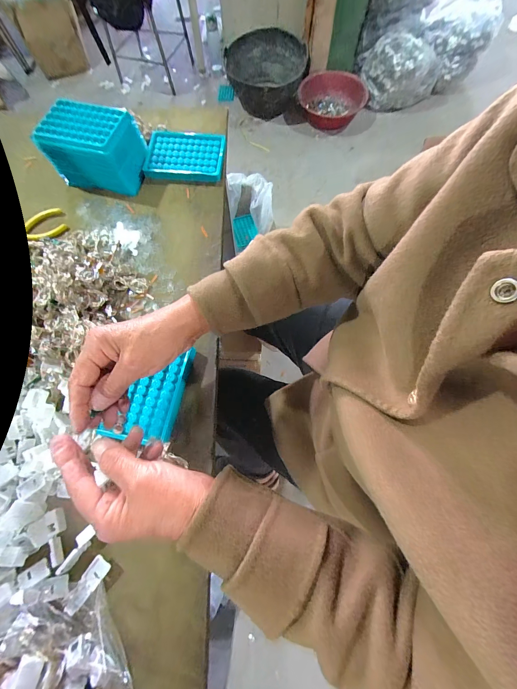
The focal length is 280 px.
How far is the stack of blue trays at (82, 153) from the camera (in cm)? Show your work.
Opposite edges: (31, 135), (147, 155)
Actual size ≈ 19.1 cm
Size in pixels = sqrt((147 - 31)^2 + (155 - 135)^2) = 118 px
Depth = focal length * actual size / size in pixels = 280 * 19.1 / 118 = 45.3 cm
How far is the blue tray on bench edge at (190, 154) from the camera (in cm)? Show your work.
Opposite edges: (147, 153), (224, 160)
Actual size ≈ 13.5 cm
Size in pixels = sqrt((224 - 147)^2 + (160 - 153)^2) = 77 px
Depth = focal length * actual size / size in pixels = 280 * 13.5 / 77 = 49.1 cm
